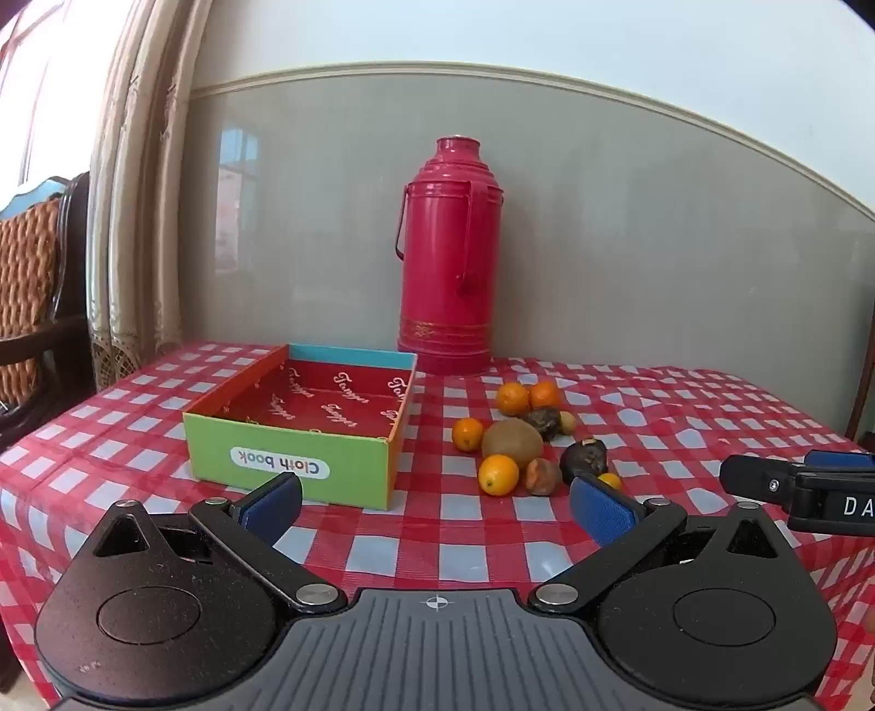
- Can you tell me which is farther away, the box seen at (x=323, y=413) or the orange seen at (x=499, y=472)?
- the box
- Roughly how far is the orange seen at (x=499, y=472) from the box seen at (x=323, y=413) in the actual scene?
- 20 centimetres
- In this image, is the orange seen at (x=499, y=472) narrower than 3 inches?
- yes
